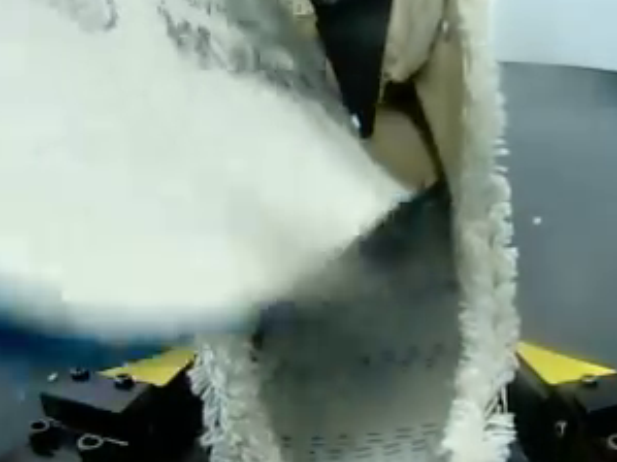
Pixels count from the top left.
depth from camera for pixel 492,448 -> about 0.076 m
Tell me the distance between the camera and pixel 564,458. -> about 0.066 m
Distance, pixel 562,95 to pixel 597,139? -> about 0.061 m
Is pixel 597,139 or pixel 603,73 the nearer one? -> pixel 597,139
what depth is pixel 613,405 at -> about 0.061 m
